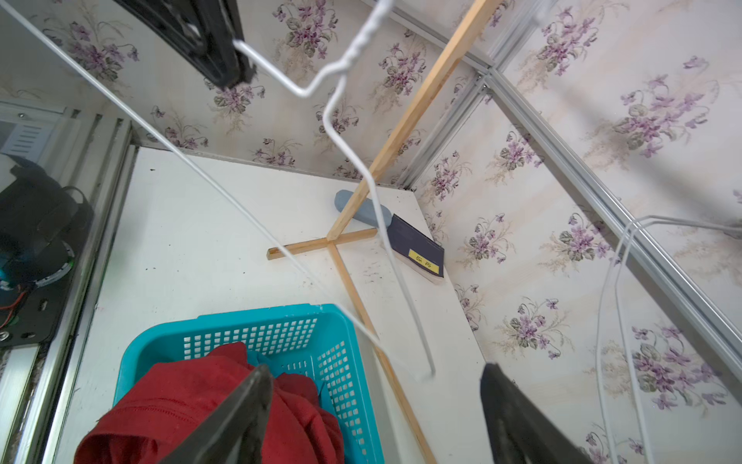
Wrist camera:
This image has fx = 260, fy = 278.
What distance is the red cloth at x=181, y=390 from the robot's fingertips? No need to be exact.

22 cm.

